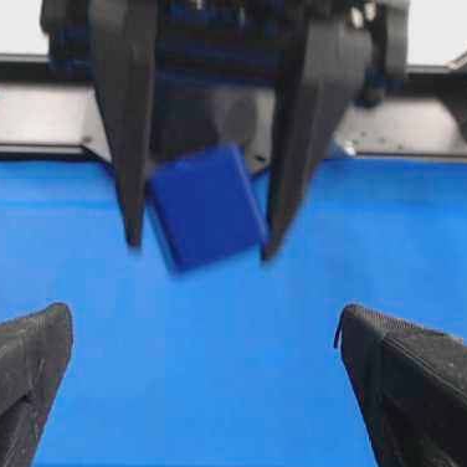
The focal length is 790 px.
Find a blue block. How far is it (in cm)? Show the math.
Location: (211, 220)
Opposite edges: (160, 224), (252, 190)
Size in pixels = sqrt((252 - 160)^2 + (224 - 190)^2) = 98 px
Real size: about 3.0 cm
Depth = focal length * real size / size in pixels = 790 * 3.0 / 98 = 24.2 cm
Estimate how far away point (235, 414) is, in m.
0.533
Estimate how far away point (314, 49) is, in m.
0.249
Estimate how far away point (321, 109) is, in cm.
25.0
